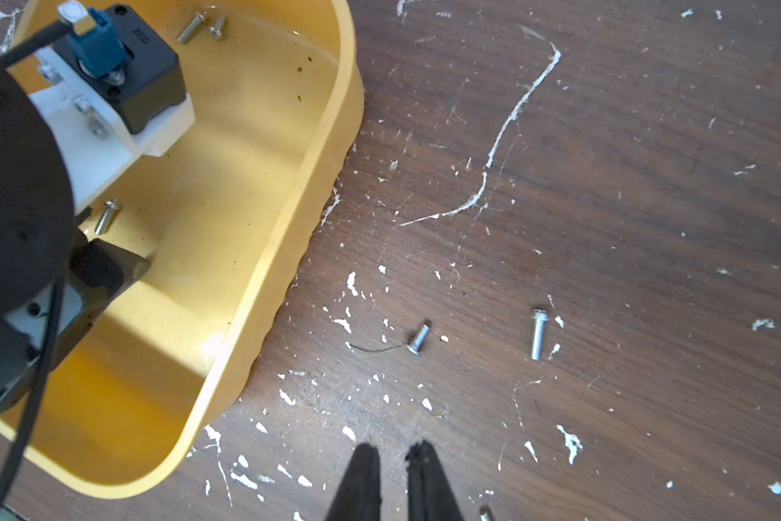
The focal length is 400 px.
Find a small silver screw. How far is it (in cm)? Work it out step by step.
Pixel: (537, 314)
Edges: (538, 360), (540, 309)
Apparent span = √((540 - 538)² + (360 - 309)²) = 51 px
Physical span ≈ 2.5 cm
Distance = focal length × physical span / apparent span = 400 × 2.5 / 51 = 19.6 cm
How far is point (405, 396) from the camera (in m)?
0.220
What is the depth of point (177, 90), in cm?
16.6
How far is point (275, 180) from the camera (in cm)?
23.3
